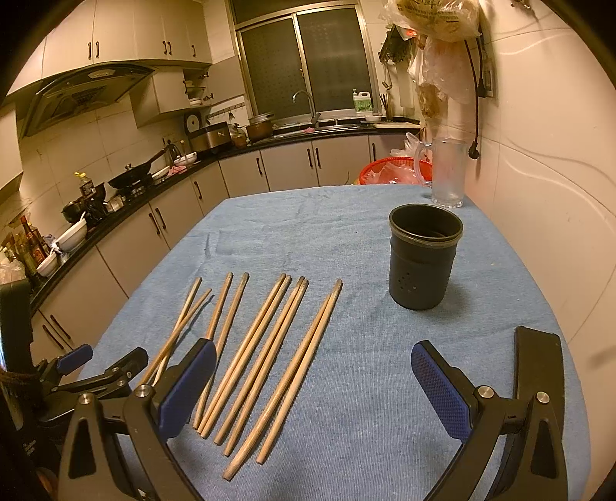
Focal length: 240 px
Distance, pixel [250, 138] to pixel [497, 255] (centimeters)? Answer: 194.5 centimeters
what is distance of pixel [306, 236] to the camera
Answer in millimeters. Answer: 422 millimeters
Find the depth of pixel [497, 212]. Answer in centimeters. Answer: 48.7 centimeters
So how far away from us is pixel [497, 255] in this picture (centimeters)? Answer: 30.0 centimeters
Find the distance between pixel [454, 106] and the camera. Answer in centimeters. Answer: 60.4 centimeters
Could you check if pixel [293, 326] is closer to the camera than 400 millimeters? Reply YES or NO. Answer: YES
